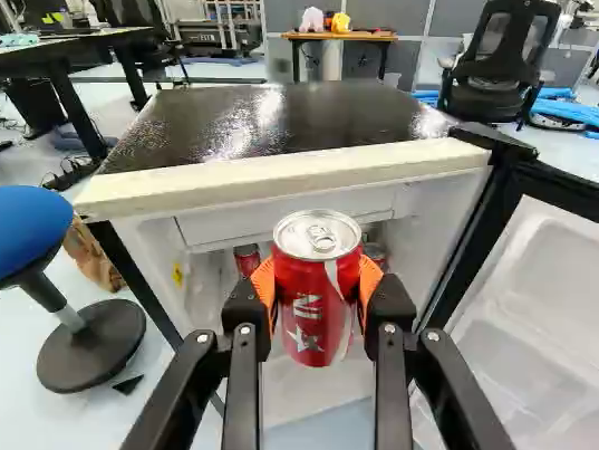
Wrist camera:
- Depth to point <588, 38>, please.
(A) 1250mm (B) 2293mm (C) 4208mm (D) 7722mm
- (B)
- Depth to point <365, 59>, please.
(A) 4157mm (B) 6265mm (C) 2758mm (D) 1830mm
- (C)
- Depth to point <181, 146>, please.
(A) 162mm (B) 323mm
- (B)
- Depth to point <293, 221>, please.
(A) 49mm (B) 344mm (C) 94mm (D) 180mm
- (D)
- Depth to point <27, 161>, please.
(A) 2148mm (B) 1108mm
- (A)
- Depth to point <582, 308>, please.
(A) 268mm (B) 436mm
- (A)
